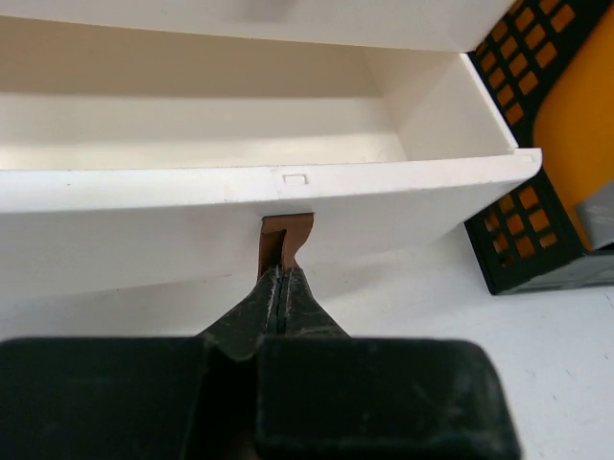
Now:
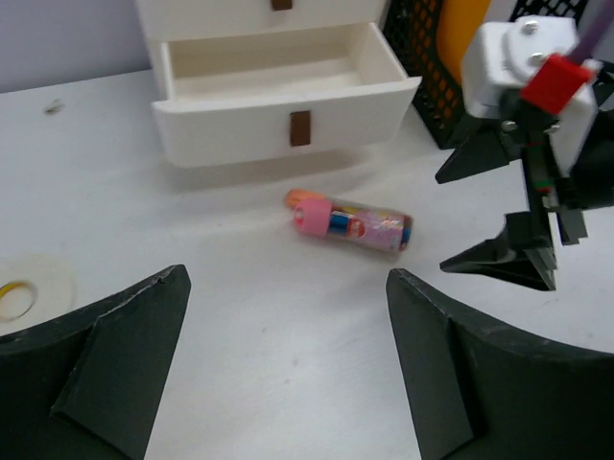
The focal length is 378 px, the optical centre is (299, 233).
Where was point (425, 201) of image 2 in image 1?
hidden
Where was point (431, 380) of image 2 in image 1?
on the gripper
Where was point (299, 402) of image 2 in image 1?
out of view
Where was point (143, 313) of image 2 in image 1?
on the gripper
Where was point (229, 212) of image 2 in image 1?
hidden
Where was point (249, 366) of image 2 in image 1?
out of view
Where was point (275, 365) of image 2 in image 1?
out of view
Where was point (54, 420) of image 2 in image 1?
on the gripper
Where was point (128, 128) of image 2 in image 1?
out of view
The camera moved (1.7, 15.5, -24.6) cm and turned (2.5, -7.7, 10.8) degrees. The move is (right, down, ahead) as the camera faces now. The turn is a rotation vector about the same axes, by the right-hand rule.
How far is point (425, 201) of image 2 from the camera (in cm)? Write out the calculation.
Same point in image 1: hidden, so can't triangulate
Depth: about 49.6 cm
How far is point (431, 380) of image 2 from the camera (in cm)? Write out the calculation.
Same point in image 1: it moves with the camera, so can't triangulate
Depth: about 10.1 cm
